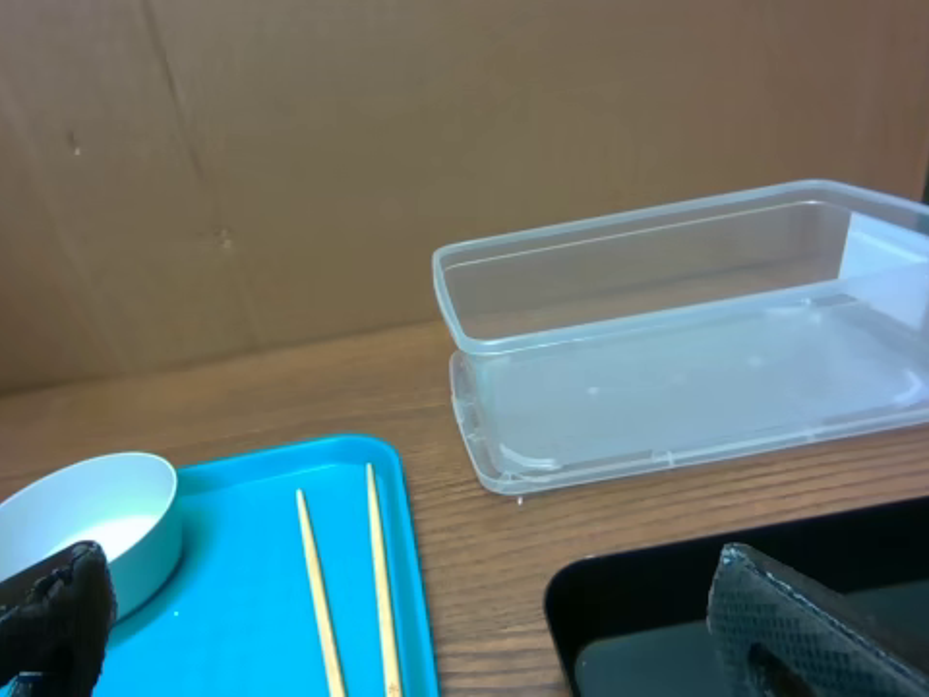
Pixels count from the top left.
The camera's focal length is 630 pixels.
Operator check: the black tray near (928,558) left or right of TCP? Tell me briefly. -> Right, no doubt.
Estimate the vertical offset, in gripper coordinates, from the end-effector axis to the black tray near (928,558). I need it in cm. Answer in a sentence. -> The gripper should go 12.9 cm down.
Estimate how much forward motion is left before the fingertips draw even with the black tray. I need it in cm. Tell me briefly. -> 14.1 cm in the pointing direction.
